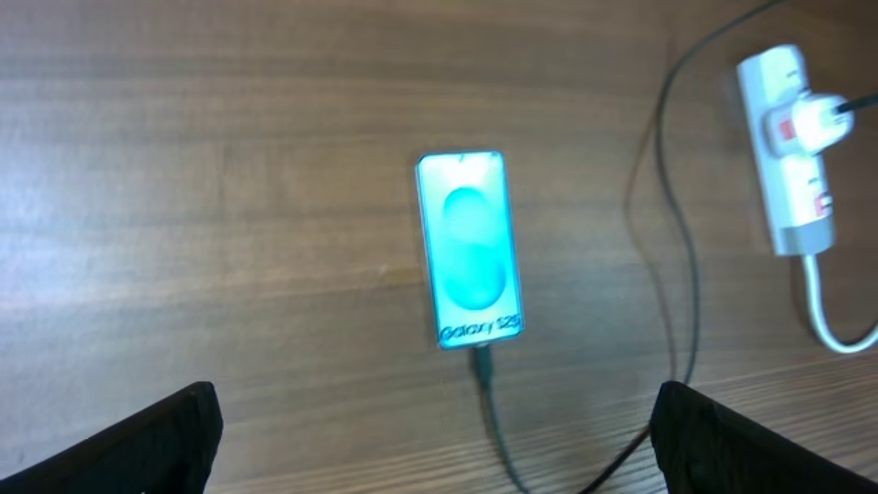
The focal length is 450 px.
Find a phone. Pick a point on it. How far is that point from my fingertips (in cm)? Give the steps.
Where the fingertips would meet: at (435, 405), depth ≈ 9.5 cm
Phone: at (461, 177), depth ≈ 33.9 cm
Ahead = object depth − fingertip depth = 33.9 − 9.5 = 24.4 cm
Right of the fingertips ≈ 1.8 cm
Down from the fingertips ≈ -8.8 cm
Distance = √(ahead² + right² + down²) = √(24.4² + 1.8² + (-8.8)²) = 26.0 cm
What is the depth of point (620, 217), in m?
0.394
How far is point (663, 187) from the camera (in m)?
0.411
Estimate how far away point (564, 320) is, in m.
0.372
